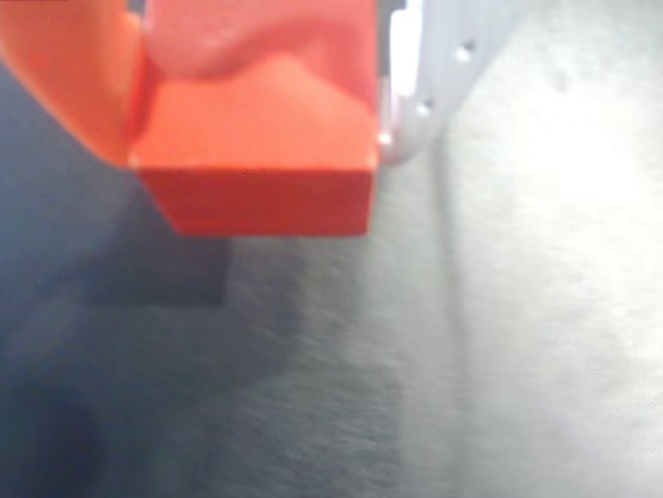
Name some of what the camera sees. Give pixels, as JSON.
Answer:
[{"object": "red cube", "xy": [259, 157]}]

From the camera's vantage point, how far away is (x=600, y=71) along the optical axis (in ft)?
0.383
